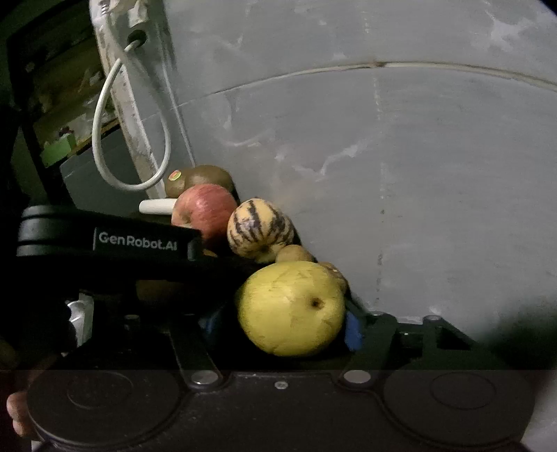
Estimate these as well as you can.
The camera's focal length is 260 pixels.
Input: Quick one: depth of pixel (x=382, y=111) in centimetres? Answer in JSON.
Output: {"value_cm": 8.4}
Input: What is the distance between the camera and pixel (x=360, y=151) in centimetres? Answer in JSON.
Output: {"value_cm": 10.6}
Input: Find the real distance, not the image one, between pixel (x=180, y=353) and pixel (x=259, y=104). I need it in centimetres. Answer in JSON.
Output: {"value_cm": 16.6}
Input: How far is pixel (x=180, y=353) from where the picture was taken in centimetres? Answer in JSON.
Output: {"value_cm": 6.7}
